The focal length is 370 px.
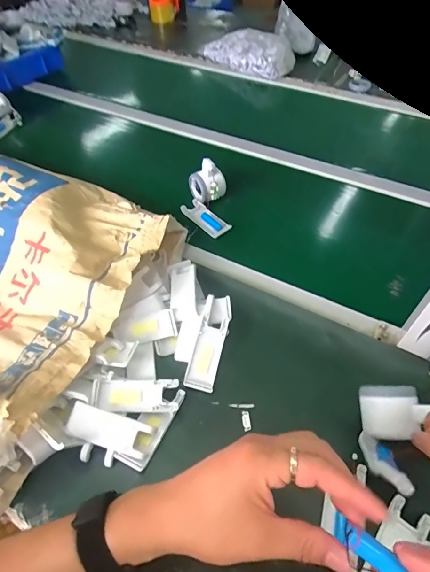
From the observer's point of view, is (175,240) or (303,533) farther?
(175,240)

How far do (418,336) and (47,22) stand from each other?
167.9 cm

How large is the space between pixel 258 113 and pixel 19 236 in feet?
2.99

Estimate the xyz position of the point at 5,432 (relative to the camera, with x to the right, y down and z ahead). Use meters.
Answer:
(-0.226, 0.158, 0.399)

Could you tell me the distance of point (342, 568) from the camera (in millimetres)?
228

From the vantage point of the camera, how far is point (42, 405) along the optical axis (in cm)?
43.0

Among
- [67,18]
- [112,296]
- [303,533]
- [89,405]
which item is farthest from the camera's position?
[67,18]

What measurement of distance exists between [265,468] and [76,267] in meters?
0.39

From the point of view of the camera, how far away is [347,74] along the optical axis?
3.638 feet

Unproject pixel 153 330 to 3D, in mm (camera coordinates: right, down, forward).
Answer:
(-88, 63, 525)

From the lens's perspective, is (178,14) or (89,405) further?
(178,14)

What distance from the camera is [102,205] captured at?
2.030 feet

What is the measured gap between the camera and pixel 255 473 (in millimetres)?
238

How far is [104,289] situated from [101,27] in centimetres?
142.3

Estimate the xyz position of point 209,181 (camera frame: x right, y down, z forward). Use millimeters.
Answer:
(-10, -193, 688)

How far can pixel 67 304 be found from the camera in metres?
0.53

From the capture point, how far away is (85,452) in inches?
17.27

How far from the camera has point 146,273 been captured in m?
0.56

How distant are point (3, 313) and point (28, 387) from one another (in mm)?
167

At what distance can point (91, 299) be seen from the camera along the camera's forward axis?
510 mm

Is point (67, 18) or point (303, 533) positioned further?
point (67, 18)

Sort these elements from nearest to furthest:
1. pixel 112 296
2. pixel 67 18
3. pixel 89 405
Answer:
pixel 89 405 < pixel 112 296 < pixel 67 18

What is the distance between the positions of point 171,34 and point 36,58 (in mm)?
610
